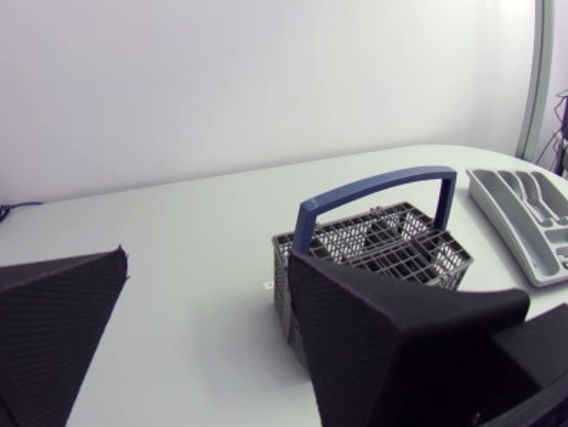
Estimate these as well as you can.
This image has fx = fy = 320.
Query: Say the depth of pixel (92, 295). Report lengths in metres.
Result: Maybe 0.074 m.
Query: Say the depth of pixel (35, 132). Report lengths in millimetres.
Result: Estimated at 557 mm.
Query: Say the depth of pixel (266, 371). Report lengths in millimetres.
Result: About 367 mm.
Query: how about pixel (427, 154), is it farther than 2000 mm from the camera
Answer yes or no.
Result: No
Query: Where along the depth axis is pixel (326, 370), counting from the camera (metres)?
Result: Roughly 0.070 m.
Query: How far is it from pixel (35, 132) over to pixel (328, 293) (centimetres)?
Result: Around 77.1 cm, point to point.
